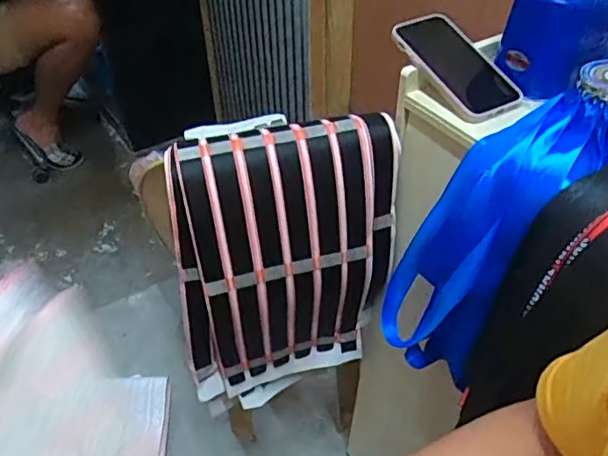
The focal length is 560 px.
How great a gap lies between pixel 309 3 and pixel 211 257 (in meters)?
0.67

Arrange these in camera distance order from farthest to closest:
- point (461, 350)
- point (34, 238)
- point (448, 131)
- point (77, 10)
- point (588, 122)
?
point (34, 238)
point (77, 10)
point (461, 350)
point (448, 131)
point (588, 122)

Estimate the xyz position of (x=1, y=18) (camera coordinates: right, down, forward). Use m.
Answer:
(-0.782, -0.541, 1.421)

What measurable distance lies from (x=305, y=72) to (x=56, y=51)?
72.3 centimetres

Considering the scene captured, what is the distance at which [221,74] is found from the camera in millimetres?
1609

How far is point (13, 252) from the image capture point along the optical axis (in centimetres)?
154.6

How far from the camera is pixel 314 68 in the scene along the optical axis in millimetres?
1314

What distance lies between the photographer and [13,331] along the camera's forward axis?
0.882 feet

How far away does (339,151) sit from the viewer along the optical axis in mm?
618

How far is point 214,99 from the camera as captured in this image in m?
1.73

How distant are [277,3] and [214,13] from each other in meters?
0.38

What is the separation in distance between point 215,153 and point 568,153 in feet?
1.12

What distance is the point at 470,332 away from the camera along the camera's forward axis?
62.2 centimetres

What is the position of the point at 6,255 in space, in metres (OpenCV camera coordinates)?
(-0.832, 0.077, 1.524)

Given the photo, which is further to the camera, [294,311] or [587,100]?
[294,311]

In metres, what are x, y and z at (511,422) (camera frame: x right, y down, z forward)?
(0.147, 0.138, 0.400)

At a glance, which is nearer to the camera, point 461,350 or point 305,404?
point 461,350

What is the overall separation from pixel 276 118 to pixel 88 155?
3.170ft

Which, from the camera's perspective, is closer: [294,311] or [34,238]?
[294,311]

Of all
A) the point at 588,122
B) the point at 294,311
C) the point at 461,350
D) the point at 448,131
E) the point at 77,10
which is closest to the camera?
the point at 588,122

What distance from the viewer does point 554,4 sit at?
0.60 m

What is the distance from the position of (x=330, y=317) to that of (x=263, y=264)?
0.18 metres

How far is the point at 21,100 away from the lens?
5.295ft
